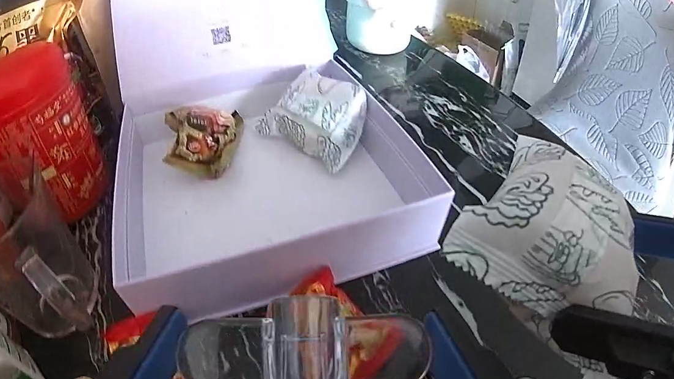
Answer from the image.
Prompt: Left or right: which way does the patterned pouch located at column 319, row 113 travel to reach the white box located at column 181, row 237 in this shot? Format: JSON
Response: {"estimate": "left"}

Prompt: Is the width of the patterned pouch shorter than 0.06 meters? Format: JSON
Response: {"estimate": false}

Prompt: Image question: is the patterned pouch up or down from the white box located at column 181, row 237? Format: JSON
Response: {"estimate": "up"}

